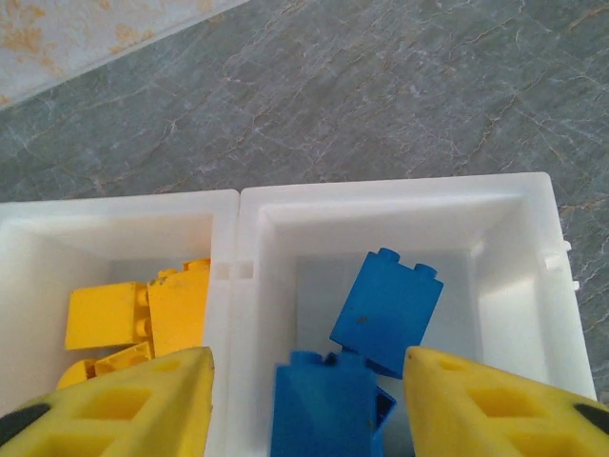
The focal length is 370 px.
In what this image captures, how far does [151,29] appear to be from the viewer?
0.321 metres

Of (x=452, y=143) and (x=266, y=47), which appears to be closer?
(x=452, y=143)

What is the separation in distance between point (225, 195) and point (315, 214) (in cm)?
3.9

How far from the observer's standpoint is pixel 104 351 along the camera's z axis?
203mm

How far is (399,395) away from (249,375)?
0.312 ft

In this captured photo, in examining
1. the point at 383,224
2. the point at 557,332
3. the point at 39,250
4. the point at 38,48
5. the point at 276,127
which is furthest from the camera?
the point at 38,48

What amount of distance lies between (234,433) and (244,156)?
17.4 centimetres

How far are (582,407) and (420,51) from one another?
0.250 m

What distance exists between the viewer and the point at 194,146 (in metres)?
0.263

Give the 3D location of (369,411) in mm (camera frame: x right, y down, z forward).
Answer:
(19, 59, 116)

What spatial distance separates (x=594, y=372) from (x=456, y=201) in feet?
0.410

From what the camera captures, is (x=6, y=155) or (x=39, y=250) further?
(x=6, y=155)

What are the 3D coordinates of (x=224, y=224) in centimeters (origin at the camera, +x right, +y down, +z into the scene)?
(-3.4, 0.0, 15.2)

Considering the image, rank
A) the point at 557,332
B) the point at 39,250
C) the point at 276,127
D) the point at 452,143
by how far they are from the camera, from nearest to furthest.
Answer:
1. the point at 557,332
2. the point at 39,250
3. the point at 452,143
4. the point at 276,127

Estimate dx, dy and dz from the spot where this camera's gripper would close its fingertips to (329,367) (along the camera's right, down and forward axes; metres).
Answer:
(0.007, 0.012, 0.032)

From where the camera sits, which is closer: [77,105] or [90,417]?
[90,417]

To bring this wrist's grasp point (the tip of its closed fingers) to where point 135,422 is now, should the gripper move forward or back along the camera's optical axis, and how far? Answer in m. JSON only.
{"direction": "back", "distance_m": 0.034}

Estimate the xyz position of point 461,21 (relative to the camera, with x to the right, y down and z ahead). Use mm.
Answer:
(109, -145, 262)

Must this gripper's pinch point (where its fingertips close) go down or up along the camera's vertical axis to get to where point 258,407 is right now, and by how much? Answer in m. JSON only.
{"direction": "down", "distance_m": 0.028}

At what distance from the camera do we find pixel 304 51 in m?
0.275

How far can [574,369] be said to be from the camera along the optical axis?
4.69 inches

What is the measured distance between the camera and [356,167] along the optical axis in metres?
0.237

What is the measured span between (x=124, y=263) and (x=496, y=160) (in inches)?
9.30

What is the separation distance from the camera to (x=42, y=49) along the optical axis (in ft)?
1.008

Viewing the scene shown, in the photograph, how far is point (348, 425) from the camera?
11.5cm

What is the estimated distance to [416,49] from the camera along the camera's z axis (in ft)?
0.853

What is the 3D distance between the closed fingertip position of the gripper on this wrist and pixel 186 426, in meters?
0.032
